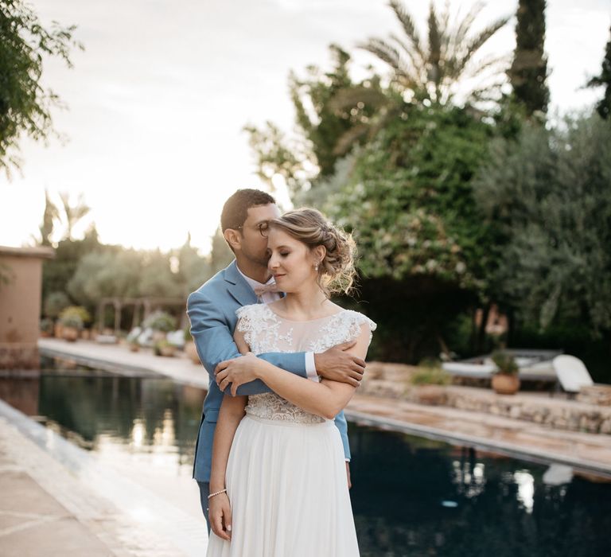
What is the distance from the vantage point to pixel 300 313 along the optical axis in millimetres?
2348

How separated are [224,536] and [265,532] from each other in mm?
131

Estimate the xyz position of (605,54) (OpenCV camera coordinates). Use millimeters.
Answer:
(6465, -4821, 15227)

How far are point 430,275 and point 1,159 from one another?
10.3 metres

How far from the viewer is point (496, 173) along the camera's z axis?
13.6 metres

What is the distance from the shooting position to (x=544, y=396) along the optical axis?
13.2 m

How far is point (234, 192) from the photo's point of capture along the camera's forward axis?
2.62 meters

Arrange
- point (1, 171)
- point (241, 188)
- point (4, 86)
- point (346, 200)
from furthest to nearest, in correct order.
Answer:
1. point (346, 200)
2. point (1, 171)
3. point (4, 86)
4. point (241, 188)

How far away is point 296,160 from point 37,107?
26.2 meters

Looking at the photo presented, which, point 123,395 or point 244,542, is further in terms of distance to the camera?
point 123,395

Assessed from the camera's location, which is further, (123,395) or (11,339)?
(11,339)

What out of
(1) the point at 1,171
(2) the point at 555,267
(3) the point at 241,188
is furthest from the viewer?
(2) the point at 555,267

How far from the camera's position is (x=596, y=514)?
6.34m

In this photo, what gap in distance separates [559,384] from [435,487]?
23.2 ft

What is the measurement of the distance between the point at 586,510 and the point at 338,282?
4.97m

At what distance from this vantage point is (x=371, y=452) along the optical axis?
350 inches

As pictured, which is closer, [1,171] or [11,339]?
[1,171]

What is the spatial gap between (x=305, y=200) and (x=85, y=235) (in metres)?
22.3

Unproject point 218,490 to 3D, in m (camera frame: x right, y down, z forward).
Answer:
(-0.28, 0.68, 2.28)

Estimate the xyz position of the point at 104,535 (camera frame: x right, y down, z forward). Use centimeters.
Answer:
(-131, 168, 462)

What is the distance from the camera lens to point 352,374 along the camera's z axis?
214 cm

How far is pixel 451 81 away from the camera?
16844 millimetres

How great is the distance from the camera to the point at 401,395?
1395 centimetres
